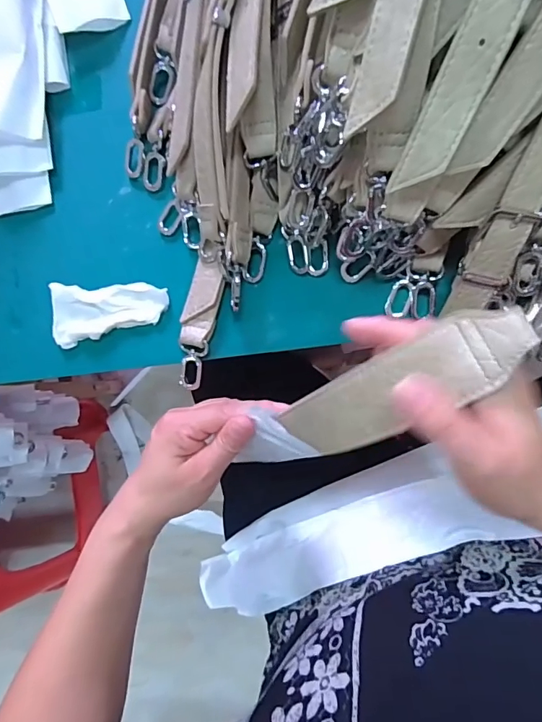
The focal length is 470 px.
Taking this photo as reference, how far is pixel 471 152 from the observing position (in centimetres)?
24.4

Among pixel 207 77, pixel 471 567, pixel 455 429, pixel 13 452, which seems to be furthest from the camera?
pixel 13 452

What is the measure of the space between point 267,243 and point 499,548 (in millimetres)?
255

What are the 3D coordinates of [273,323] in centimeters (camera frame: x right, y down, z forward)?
(0.2, -2.9, 36.1)

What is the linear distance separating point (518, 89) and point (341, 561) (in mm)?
353

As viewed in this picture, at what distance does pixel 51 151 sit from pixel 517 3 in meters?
0.34

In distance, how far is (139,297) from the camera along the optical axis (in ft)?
1.22

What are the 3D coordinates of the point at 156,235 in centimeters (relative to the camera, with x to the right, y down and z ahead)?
(-9.2, -10.1, 37.7)

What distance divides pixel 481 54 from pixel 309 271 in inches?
6.68

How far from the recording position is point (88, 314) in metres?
0.38

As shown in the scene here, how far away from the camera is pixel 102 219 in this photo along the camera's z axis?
0.39 meters

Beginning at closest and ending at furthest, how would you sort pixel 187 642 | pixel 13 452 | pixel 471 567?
1. pixel 471 567
2. pixel 13 452
3. pixel 187 642

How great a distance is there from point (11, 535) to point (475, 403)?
53.74 inches

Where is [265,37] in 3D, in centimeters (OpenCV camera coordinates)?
(-0.3, -19.7, 28.5)

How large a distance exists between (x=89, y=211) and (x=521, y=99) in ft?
1.04

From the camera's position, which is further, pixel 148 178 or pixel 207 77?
pixel 148 178

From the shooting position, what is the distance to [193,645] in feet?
3.49

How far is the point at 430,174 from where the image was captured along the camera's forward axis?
0.24 m

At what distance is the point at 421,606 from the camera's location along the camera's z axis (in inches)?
9.41

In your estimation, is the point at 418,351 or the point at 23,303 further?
the point at 23,303

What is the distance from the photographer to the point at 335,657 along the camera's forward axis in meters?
0.23

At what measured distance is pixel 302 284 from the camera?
355 millimetres

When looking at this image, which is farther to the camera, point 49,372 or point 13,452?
point 13,452
